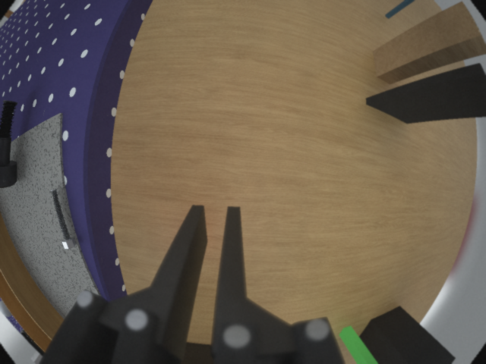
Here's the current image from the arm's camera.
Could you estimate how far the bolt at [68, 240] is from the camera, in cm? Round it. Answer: 7
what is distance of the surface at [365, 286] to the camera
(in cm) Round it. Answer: 108
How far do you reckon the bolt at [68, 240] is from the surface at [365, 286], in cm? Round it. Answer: 172
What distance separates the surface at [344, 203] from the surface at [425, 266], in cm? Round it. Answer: 186
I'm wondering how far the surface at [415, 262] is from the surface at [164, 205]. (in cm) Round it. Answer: 233
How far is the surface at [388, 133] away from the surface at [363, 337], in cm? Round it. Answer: 210
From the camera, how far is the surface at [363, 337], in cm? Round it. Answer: 115
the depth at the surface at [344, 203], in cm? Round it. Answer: 94
